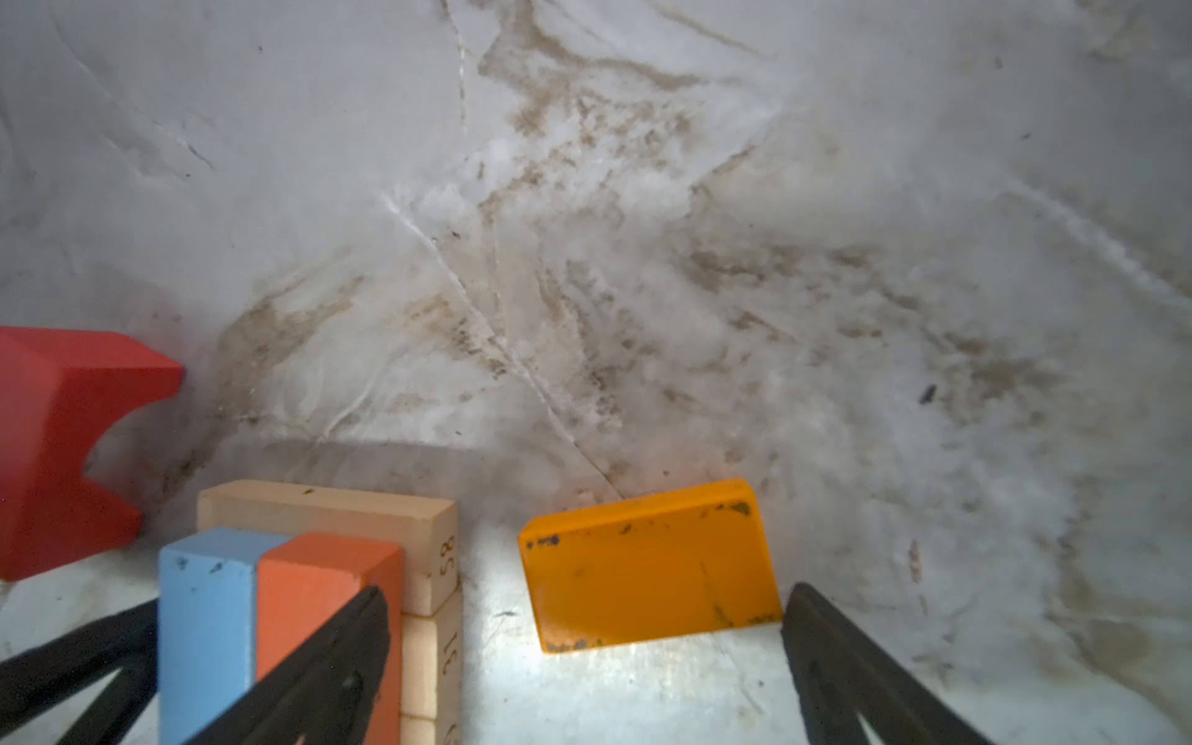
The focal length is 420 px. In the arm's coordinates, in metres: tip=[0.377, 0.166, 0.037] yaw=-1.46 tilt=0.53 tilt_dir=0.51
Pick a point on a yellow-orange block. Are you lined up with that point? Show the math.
Yellow-orange block: at (651, 567)
Where the gripper would land: (588, 593)
Gap right in the image ≈ 0.015 m
Gap up in the image ≈ 0.007 m
Image right, in the arm's axes = (cos(yaw), sin(yaw)) = (cos(-1.46), sin(-1.46)) = (0.111, -0.994)
Image up, in the arm's axes = (-sin(yaw), cos(yaw)) = (0.994, 0.111)
Move = gap right * image right + gap up * image up = 0.015 * (0.111, -0.994) + 0.007 * (0.994, 0.111) = (0.009, -0.014) m
Target = tip + move = (0.377, 0.166) + (0.009, -0.014) = (0.386, 0.152) m
Distance to move = sqrt(0.009^2 + (-0.014)^2) = 0.017 m
Lined up (within 0.02 m)? 0.017 < 0.02, so yes
